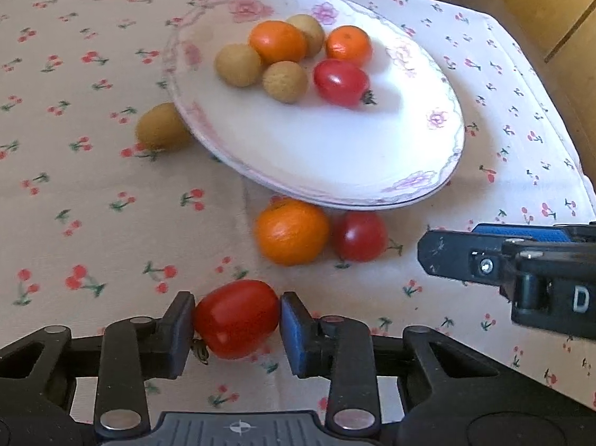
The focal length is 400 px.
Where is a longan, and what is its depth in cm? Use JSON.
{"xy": [163, 127], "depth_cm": 19.5}
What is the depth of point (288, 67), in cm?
21.8
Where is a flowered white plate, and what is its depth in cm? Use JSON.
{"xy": [347, 150], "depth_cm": 22.4}
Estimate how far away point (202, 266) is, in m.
0.186
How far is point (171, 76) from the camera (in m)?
0.195
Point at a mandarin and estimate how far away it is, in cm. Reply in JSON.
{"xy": [291, 232], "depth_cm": 17.2}
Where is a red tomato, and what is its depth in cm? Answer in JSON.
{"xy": [236, 319], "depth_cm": 13.6}
